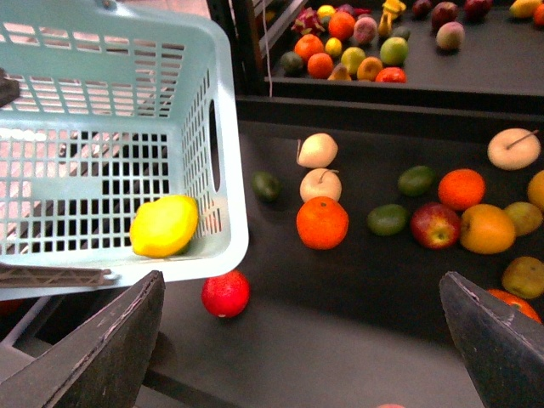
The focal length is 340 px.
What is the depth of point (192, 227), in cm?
43.9
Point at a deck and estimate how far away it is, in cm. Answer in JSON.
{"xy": [341, 339], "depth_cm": 52.5}
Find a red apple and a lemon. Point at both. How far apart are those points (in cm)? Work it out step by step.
Red apple: at (226, 294), depth: about 50.2 cm
Lemon: at (164, 224), depth: about 40.9 cm
Gap across the image: about 12.5 cm
Depth gap = 50.2 - 40.9 = 9.3 cm
Straight-line distance = sqrt(gap across the image^2 + depth gap^2) = sqrt(12.5^2 + 9.3^2) = 15.6 cm
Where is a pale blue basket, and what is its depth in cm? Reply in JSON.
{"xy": [102, 103], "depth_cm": 44.8}
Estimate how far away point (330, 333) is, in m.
0.53
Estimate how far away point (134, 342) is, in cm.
7.8
